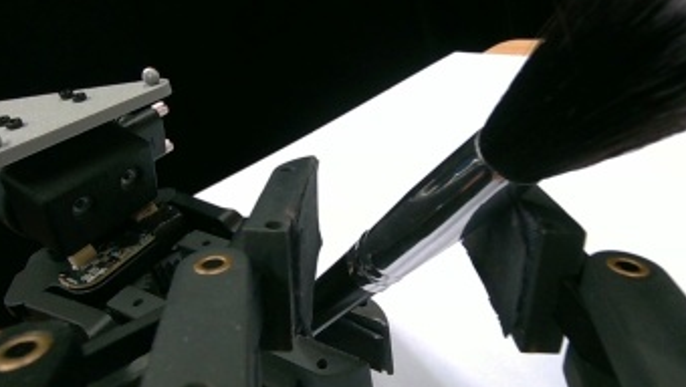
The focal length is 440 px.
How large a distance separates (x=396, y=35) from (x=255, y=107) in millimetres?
508

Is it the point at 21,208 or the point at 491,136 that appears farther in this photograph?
the point at 21,208

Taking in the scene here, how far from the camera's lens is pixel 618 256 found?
68 millimetres

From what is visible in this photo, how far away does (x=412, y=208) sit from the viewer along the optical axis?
0.268ft

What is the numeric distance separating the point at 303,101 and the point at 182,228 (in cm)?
107.2

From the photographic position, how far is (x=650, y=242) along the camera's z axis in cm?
22.6

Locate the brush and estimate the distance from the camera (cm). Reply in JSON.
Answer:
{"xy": [454, 198], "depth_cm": 7.3}

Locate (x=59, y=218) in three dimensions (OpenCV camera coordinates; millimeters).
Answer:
(-86, 8, 136)

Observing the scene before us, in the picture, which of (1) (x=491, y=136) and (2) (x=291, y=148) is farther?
(2) (x=291, y=148)

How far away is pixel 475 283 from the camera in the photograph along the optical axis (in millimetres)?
247

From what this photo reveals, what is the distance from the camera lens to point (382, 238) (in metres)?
0.098

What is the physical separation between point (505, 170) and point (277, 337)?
49mm

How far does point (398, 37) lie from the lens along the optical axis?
132.8 centimetres

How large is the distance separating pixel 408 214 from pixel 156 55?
40.61 inches

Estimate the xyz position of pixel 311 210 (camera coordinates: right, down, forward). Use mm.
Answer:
(-7, 4, 96)

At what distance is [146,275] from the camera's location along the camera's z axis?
0.160 meters

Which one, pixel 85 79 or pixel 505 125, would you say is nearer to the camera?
pixel 505 125

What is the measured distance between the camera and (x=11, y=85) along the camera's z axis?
847mm
